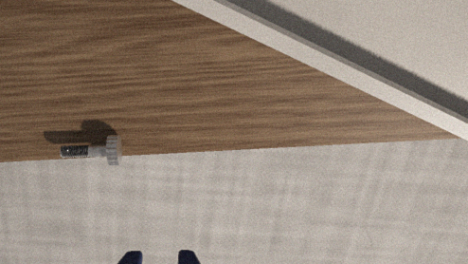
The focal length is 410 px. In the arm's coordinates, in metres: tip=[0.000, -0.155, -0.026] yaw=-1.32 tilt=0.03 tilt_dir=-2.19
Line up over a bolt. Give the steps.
Bolt: pixel (97, 150)
Going straight down, the gripper lands at: (170, 142)
Error right in the picture ≈ -0.028 m
Error up in the picture ≈ 0.000 m
Picture right, in the arm's axes = (cos(yaw), sin(yaw)) = (cos(-1.32), sin(-1.32)) = (0.248, -0.969)
Picture up, in the arm's axes = (-sin(yaw), cos(yaw)) = (0.969, 0.248)
Move = error right × picture right + error up × picture up = -0.028 × (0.248, -0.969) + 0.000 × (0.969, 0.248) = (-0.007, 0.027) m
Goal = tip + move = (0.000, -0.155) + (-0.007, 0.027) = (-0.007, -0.128) m
Distance to move = √((-0.007)² + 0.027²) = 0.028 m
Lined up before the move (within 0.02 m)? 0.028 ≥ 0.02, so no
